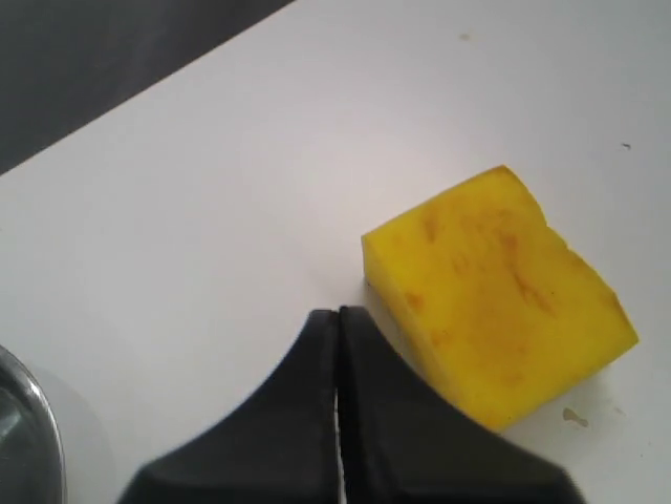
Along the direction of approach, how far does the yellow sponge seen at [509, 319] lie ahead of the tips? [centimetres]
13.5 cm.
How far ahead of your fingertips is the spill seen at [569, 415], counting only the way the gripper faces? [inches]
5.6 in.
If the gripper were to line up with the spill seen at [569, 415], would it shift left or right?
Right.
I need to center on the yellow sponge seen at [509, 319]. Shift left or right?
Right.
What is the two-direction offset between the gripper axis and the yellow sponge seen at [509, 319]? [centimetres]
8.9 cm to the right and 6.7 cm down.
